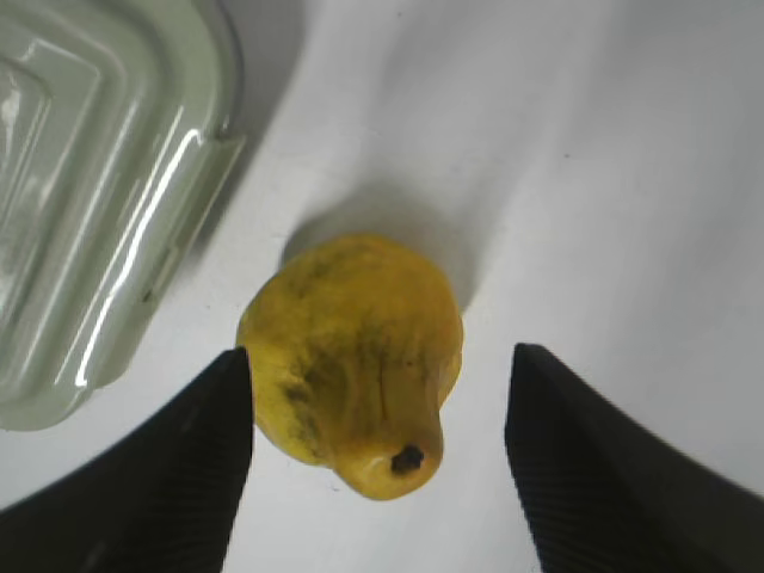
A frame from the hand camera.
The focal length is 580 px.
(1) the pear at (353, 358) less than 1.9 inches from the end effector fingertips
Answer yes or no.
Solution: yes
